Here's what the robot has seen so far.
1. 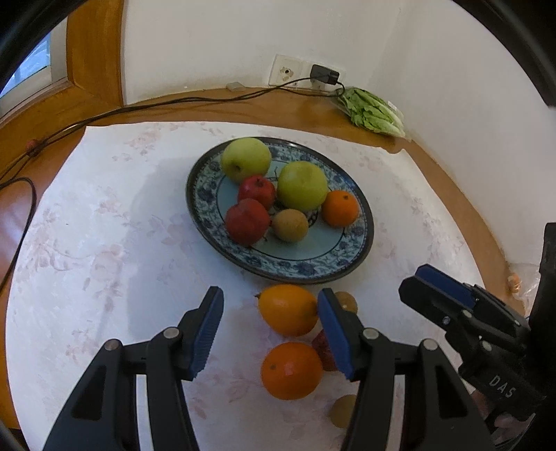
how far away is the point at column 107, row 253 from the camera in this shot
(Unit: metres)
In camera coordinates, the point at column 107, row 253 has a depth of 0.130 m.
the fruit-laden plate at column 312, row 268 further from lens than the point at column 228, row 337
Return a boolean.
True
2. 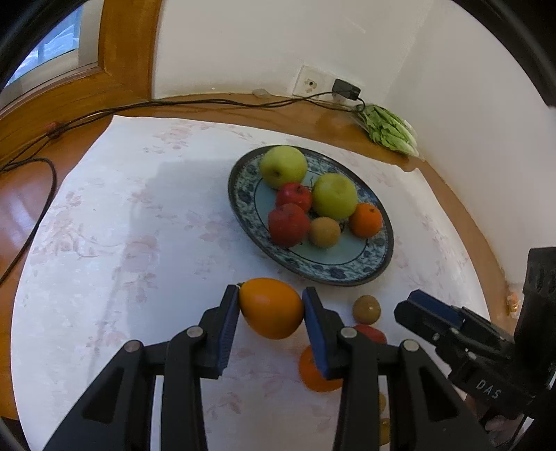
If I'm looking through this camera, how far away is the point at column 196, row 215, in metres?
The camera depth at the point at column 196, row 215 is 0.170 m.
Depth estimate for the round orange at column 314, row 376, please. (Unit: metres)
The round orange at column 314, row 376 sits 0.100 m from the camera.
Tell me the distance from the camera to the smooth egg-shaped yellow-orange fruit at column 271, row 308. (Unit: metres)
From the lens, the smooth egg-shaped yellow-orange fruit at column 271, row 308 is about 0.105 m away.
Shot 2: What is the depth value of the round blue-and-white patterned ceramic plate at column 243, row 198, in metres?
The range from the camera to the round blue-and-white patterned ceramic plate at column 243, row 198 is 0.181 m.
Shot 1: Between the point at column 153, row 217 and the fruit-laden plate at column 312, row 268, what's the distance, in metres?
The vector from the point at column 153, row 217 to the fruit-laden plate at column 312, row 268 has a length of 0.135 m.
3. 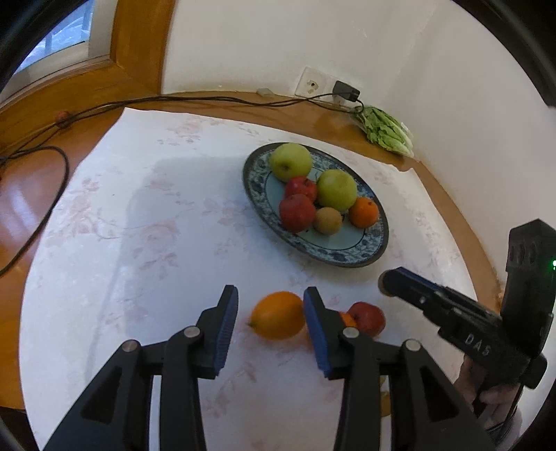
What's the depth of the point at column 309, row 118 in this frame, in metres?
Seen from the camera, the point at column 309, row 118 lies at a depth of 0.405 m.
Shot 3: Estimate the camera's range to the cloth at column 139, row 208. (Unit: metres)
Looking through the camera, the cloth at column 139, row 208 is about 0.158 m away.
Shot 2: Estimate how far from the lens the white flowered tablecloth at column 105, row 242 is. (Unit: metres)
Judging by eye, the white flowered tablecloth at column 105, row 242 is 0.129 m from the camera.
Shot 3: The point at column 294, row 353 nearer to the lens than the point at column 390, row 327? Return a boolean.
True
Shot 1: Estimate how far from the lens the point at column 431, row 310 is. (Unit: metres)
The distance from the camera to the point at column 431, row 310 is 0.094 m.
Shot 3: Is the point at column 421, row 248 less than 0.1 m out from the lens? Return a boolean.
False
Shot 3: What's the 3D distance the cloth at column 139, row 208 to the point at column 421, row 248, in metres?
The straight-line distance between the cloth at column 139, row 208 and the point at column 421, row 248 is 0.358 m.
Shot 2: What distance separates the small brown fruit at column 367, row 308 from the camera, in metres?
The image puts the small brown fruit at column 367, row 308 at a depth of 0.144 m.
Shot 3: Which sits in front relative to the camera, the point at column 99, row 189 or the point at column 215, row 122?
Depth-wise, of the point at column 99, row 189 and the point at column 215, row 122, the nearer is the point at column 99, row 189.
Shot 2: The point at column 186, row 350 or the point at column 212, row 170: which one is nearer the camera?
Comparing the point at column 186, row 350 and the point at column 212, row 170, the smaller distance from the camera belongs to the point at column 186, row 350.
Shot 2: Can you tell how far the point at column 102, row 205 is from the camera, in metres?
From where the picture was taken, the point at column 102, row 205 is about 0.145 m away.
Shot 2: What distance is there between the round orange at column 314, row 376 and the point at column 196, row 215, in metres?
distance from the round orange at column 314, row 376 to the point at column 196, row 215 is roughly 0.147 m
